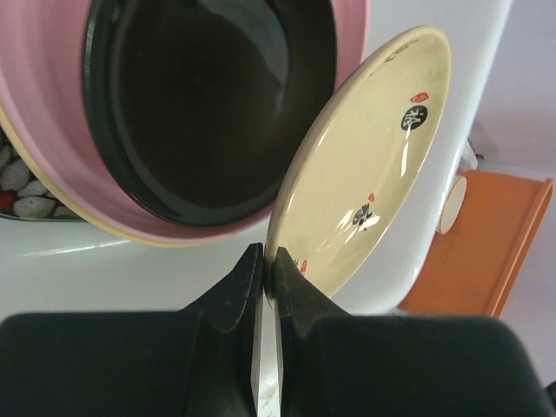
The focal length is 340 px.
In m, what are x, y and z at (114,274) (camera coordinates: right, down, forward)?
(-0.105, 0.042, 0.226)

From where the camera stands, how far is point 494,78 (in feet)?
1.711

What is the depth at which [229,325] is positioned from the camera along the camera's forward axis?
6.6 cm

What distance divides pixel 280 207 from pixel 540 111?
0.654 meters

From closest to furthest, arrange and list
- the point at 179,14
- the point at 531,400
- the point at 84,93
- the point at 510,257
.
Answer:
the point at 531,400 → the point at 84,93 → the point at 179,14 → the point at 510,257

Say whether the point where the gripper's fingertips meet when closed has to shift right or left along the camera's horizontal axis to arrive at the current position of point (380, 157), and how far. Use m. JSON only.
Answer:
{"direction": "right", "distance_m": 0.067}

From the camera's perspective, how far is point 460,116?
0.260 m

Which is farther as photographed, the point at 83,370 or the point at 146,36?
the point at 146,36

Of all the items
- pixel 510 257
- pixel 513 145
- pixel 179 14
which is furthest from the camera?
pixel 513 145

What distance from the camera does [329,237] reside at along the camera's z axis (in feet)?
0.679

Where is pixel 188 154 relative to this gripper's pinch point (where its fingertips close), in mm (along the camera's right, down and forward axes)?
(-42, -48, 27)

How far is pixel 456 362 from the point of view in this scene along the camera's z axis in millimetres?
31

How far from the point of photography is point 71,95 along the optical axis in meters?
0.126

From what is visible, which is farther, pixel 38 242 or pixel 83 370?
pixel 38 242

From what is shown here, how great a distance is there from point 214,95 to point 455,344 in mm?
169

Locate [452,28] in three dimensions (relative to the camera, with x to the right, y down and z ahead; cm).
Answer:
(13.6, -13.8, 25.3)

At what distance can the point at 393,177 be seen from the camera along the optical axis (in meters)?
0.222

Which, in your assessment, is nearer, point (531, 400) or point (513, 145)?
point (531, 400)

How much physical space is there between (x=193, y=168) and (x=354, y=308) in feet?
0.522

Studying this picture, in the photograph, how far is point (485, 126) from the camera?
2.353 ft

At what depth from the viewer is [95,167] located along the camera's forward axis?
0.142 metres

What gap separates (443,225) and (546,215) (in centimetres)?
39.8

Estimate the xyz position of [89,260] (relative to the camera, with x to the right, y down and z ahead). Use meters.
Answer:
(-0.114, 0.030, 0.211)

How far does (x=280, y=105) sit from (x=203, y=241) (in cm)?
9.3

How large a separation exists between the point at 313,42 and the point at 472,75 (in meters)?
0.137

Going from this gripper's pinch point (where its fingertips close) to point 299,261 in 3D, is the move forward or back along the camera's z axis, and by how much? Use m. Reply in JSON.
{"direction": "forward", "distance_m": 0.038}

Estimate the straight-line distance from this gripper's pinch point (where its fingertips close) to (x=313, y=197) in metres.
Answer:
0.038
